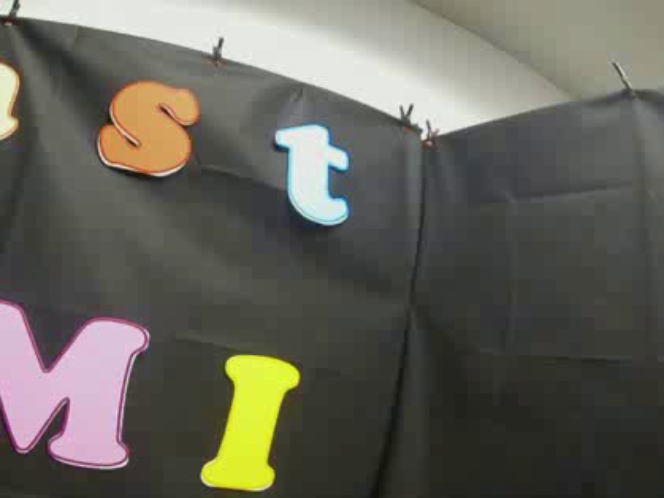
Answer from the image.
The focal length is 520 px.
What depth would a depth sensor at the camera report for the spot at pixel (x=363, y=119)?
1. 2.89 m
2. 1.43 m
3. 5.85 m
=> 2.
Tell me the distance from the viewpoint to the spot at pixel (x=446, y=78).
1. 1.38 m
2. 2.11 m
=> 2.
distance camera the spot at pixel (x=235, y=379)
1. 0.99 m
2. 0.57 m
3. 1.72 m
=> 1.
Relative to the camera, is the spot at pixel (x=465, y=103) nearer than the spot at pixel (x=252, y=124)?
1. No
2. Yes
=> 1.
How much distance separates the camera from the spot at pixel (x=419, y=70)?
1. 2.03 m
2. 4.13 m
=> 1.
